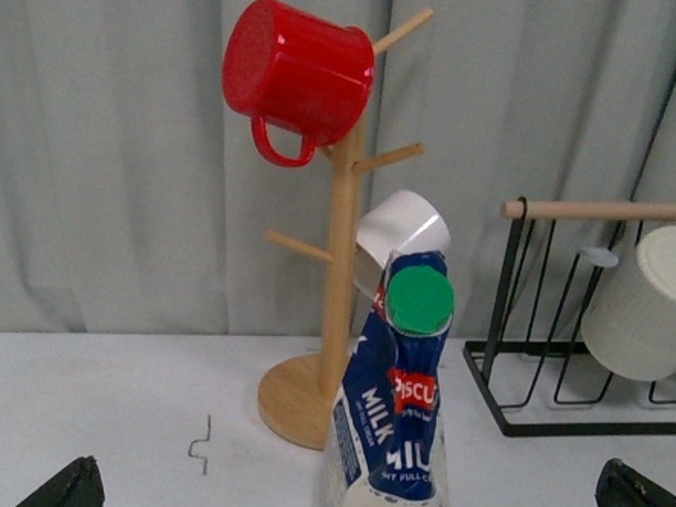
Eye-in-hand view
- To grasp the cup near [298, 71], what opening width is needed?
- The physical width of the cup near [298, 71] comes out to 3.5 inches.
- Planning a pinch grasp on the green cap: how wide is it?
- The breadth of the green cap is about 1.1 inches.
